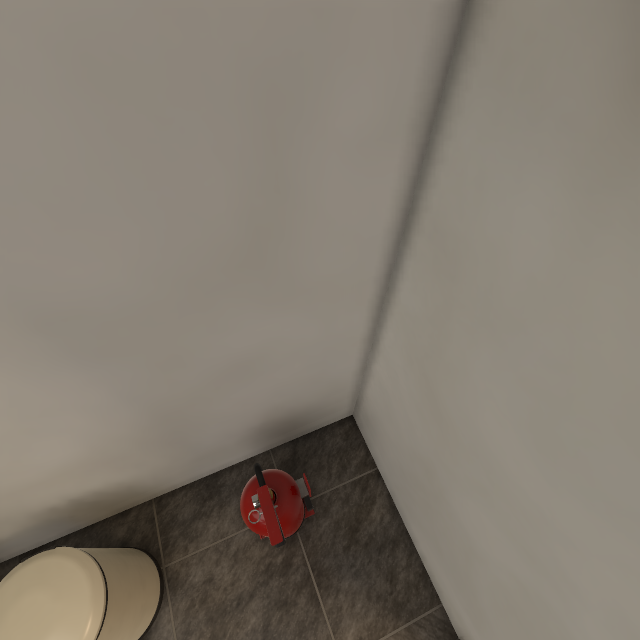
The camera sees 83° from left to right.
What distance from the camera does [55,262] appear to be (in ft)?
1.209

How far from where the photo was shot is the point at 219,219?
0.406m

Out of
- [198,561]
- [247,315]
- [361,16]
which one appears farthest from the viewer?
[198,561]

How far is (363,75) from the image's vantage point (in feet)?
1.116

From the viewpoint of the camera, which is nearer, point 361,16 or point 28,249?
point 361,16

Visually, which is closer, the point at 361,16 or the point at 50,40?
the point at 50,40

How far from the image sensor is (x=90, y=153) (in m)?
0.301

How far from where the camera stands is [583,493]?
389mm

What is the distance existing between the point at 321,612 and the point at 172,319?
1005mm

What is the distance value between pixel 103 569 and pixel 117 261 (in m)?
0.790

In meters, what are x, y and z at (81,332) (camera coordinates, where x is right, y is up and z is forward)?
(-0.302, -0.016, 0.461)

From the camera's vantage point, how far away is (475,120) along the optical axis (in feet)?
1.180

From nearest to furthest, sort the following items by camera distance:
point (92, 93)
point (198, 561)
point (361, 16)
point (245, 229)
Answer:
point (92, 93)
point (361, 16)
point (245, 229)
point (198, 561)

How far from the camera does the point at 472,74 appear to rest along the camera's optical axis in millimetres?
345

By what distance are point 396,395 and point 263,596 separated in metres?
0.745

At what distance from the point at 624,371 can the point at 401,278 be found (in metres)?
0.356

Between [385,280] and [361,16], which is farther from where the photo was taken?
[385,280]

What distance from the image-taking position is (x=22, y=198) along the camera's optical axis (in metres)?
0.308

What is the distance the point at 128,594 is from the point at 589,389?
3.474ft

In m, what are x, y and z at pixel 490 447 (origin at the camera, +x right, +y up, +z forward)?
(0.249, -0.186, 0.531)

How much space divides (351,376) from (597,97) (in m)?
0.814

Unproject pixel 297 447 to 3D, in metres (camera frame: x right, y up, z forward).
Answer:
(-0.079, -0.446, 1.272)

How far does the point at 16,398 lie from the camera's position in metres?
0.513
